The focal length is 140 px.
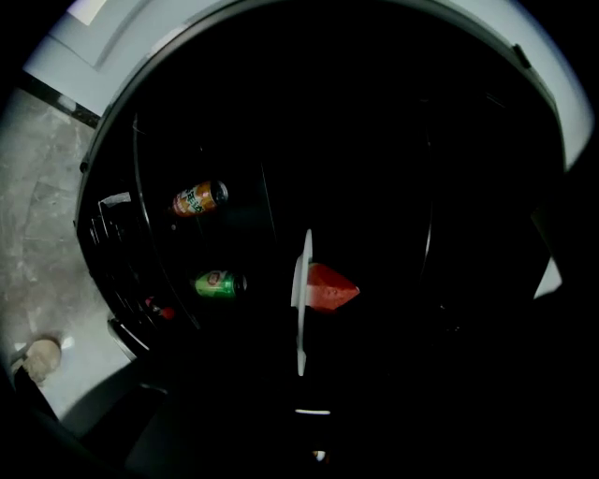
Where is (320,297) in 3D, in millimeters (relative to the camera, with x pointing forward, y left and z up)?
(152, -24, -67)

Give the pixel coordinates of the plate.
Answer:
(301,309)

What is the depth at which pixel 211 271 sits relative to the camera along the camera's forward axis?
30.4 cm

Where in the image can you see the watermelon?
(328, 285)

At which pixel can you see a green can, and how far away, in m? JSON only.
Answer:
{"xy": [221, 283], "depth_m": 0.282}

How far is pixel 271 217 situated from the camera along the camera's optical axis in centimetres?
29.0

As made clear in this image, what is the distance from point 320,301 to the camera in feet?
0.501

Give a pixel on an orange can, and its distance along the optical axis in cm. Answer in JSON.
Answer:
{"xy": [198, 199], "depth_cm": 23.9}

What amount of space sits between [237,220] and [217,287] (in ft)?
0.523

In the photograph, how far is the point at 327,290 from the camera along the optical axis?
0.499 feet

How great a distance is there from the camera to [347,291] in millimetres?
156

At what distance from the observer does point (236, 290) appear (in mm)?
288

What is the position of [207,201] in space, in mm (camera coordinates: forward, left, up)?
(242, 180, 73)

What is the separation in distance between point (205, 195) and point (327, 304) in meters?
0.280

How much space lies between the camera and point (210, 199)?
242 millimetres

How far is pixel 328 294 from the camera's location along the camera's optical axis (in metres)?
0.153
